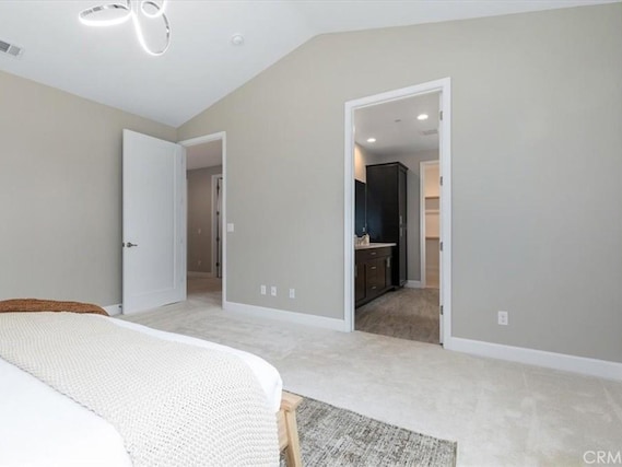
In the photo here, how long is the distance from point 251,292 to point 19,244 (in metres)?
2.39

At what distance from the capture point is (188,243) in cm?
767

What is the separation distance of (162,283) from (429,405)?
3.59m

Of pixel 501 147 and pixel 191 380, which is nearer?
pixel 191 380

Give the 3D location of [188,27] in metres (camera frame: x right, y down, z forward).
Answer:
(-1.15, -1.93, 3.04)

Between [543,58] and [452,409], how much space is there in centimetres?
258

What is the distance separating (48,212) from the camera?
3327mm

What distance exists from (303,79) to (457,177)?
6.51ft

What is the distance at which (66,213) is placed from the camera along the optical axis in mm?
3475

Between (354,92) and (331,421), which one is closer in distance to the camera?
(331,421)

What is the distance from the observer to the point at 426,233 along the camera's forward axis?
718 centimetres

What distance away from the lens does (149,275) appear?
415 cm

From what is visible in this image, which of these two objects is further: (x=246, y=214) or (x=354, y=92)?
(x=246, y=214)

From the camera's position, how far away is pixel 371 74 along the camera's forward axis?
326cm

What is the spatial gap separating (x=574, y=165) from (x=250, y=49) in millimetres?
3140

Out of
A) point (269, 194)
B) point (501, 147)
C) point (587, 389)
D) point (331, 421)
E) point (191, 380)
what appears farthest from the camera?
point (269, 194)

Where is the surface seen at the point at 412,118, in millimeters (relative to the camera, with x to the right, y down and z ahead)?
(1414, -1609, 4679)

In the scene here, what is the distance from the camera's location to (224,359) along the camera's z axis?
3.41 feet

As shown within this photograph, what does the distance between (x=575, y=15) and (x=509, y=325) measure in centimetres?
232

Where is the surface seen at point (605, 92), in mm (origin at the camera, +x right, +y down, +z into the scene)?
(2035, -979, 2376)

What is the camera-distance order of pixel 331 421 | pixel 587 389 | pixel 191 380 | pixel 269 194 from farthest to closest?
pixel 269 194 → pixel 587 389 → pixel 331 421 → pixel 191 380

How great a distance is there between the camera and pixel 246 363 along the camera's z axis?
107 cm

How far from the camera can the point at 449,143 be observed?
2.87 m
